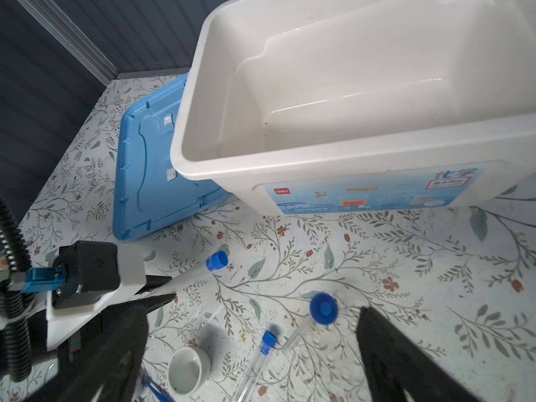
Increasing the gripper's distance from the test tube at pixel [261, 357] requires a lateral move to the left.
The direction the white plastic storage bin at pixel [369, 95] must move sideways to be horizontally centred in the image is left.
Vertical direction in the photo, the white plastic storage bin at pixel [369, 95] to the test tube at pixel [261, 357]: down.
